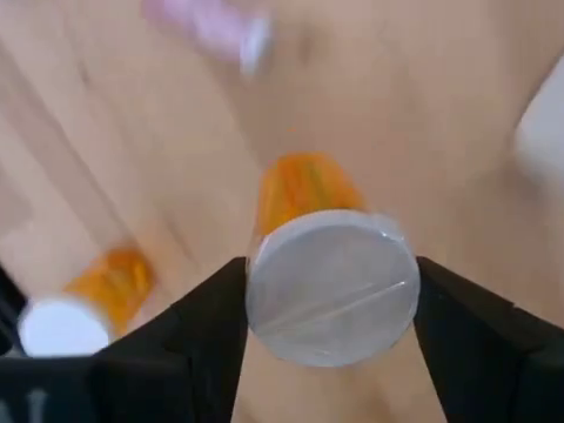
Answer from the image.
Looking at the white cap at (334, 269), how wide is it? Tell me briefly.

Roughly 43 millimeters.

